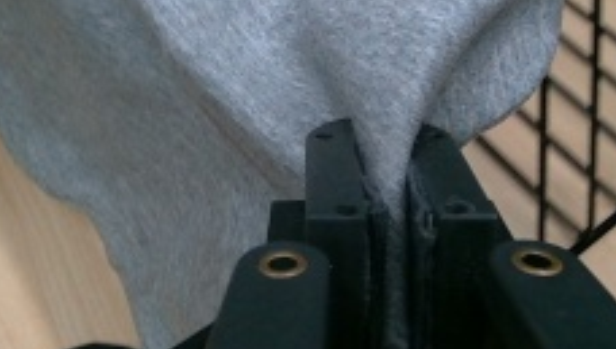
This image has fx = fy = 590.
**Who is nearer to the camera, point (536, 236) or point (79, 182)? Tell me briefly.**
Point (79, 182) is the nearer one.

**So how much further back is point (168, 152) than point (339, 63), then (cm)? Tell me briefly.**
by 5.7 cm

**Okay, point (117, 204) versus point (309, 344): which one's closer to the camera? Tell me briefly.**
The nearer one is point (309, 344).

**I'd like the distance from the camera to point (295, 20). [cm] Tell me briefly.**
About 12.9 cm.

